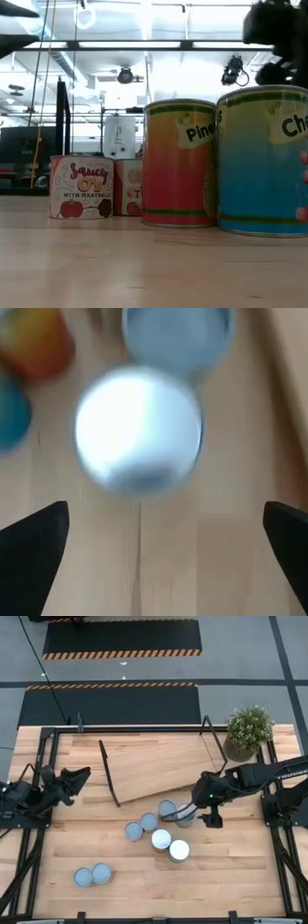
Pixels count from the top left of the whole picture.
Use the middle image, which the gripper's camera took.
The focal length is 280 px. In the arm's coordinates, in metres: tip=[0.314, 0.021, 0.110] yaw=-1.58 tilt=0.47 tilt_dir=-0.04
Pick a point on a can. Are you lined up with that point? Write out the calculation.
Can: pixel (139, 429)
Spot straight below the gripper: (155, 502)
Offset right in the picture ≈ -0.012 m
Offset up in the picture ≈ 0.040 m
Picture right, in the arm's axes = (cos(yaw), sin(yaw)) = (cos(-1.58), sin(-1.58)) = (-0.009, -1.000)
Picture up, in the arm's axes = (-sin(yaw), cos(yaw)) = (1.000, -0.009)
Move = offset right · picture right + offset up · picture up = -0.012 · (-0.009, -1.000) + 0.040 · (1.000, -0.009) = (0.040, 0.012) m
Target = tip + move = (0.314, 0.021) + (0.040, 0.012) = (0.354, 0.033) m
Distance to move = √(0.040² + 0.012²) = 0.042 m
Lined up (within 0.02 m)? 0.042 ≥ 0.02, so no
